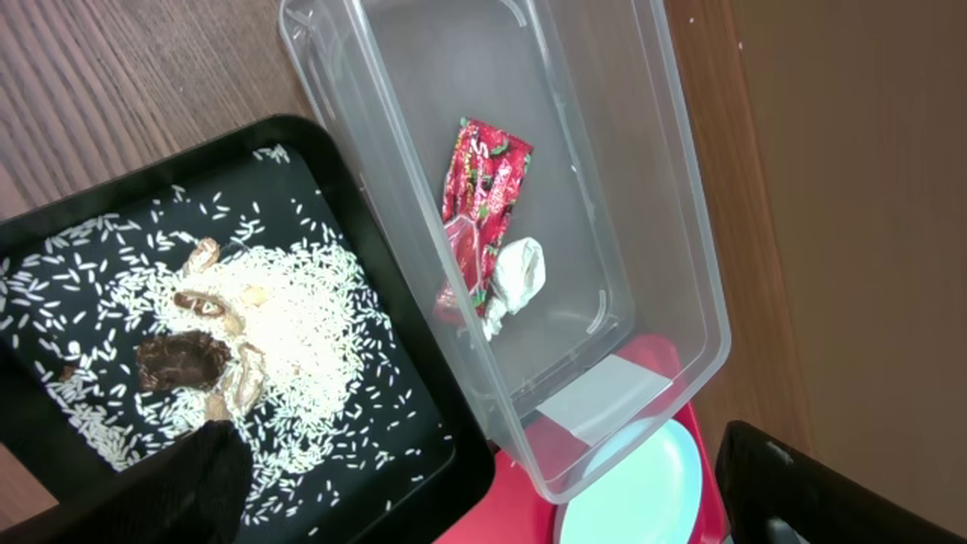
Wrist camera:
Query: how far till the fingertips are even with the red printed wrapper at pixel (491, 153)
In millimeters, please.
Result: 264 mm
